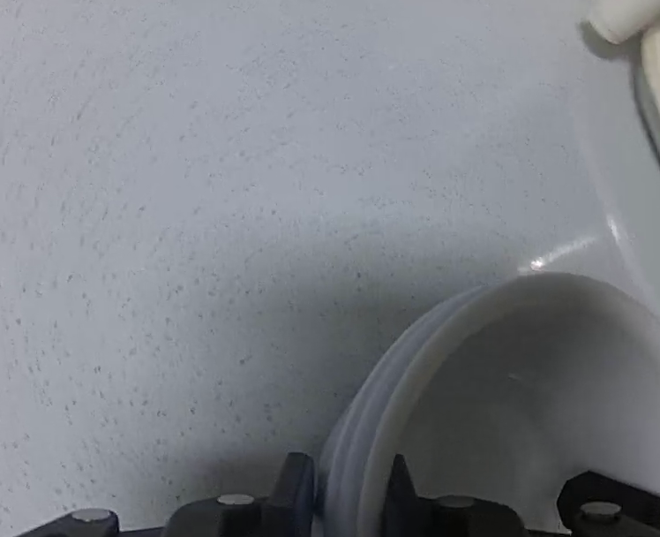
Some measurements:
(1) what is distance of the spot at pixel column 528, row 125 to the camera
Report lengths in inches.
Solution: Roughly 11 in from the viewpoint.
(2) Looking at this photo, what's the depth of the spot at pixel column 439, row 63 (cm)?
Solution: About 26 cm.
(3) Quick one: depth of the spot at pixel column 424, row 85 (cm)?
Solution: The spot at pixel column 424, row 85 sits about 25 cm away.
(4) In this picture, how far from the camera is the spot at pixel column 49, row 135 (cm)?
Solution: It's 18 cm away.
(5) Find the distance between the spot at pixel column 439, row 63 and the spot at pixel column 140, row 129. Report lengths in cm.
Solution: About 13 cm apart.
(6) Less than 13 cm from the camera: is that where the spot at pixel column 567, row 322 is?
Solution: No
